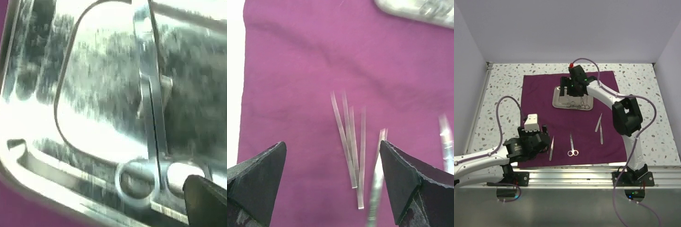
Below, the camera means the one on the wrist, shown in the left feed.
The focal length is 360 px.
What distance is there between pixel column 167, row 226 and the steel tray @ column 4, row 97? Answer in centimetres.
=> 12.4 centimetres
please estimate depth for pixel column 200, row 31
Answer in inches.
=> Approximately 7.2 inches.
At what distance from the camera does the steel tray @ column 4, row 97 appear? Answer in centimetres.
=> Estimated at 21.8 centimetres.
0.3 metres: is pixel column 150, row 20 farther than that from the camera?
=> no
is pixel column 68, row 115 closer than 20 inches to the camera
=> yes
